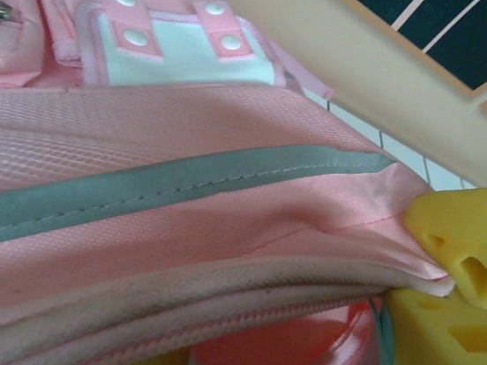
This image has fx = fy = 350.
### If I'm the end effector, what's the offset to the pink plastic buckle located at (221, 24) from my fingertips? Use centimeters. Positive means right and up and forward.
[-4.0, +6.0, +17.0]

